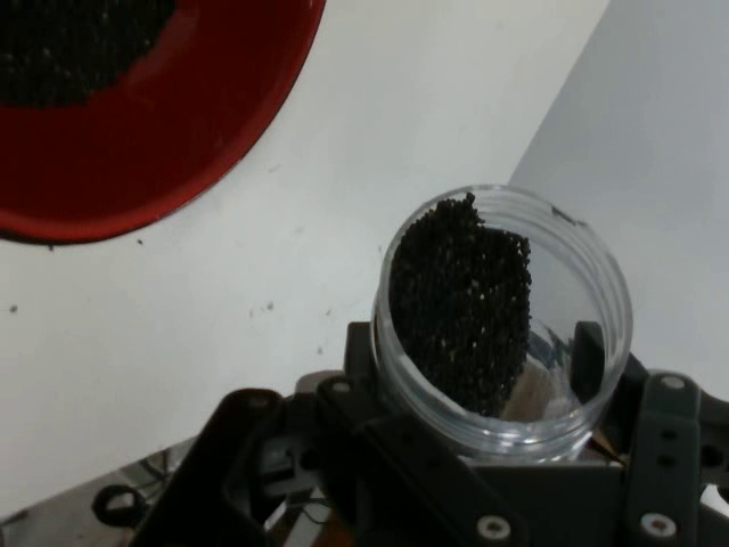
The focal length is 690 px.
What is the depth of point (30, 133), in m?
0.218
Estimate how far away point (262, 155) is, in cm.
37.4
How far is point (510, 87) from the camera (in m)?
0.631
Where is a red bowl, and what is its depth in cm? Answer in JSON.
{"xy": [92, 171], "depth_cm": 22.6}
